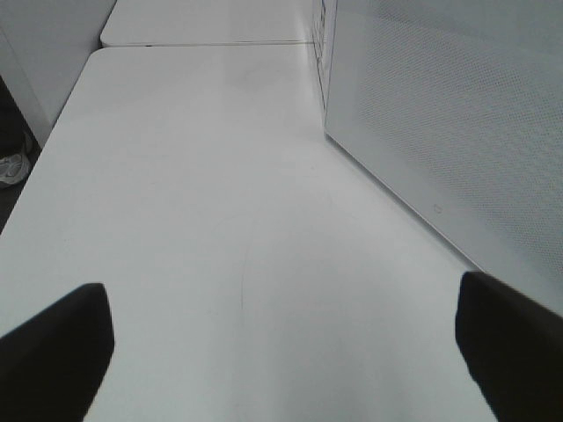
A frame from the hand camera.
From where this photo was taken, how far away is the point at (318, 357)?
355 millimetres.
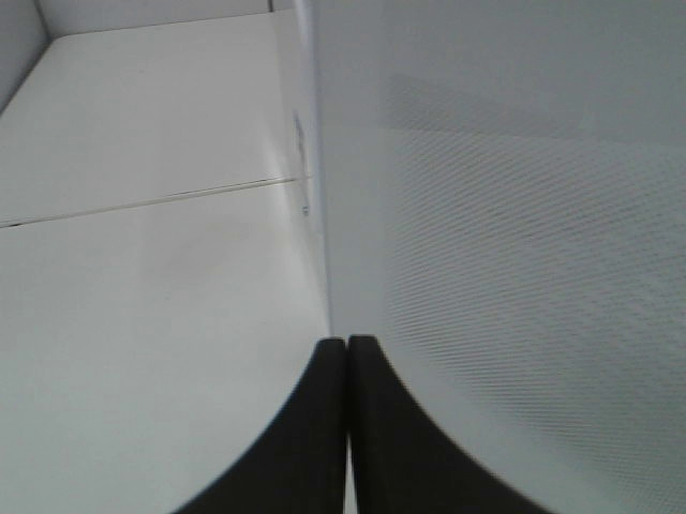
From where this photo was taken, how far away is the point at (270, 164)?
559 millimetres.
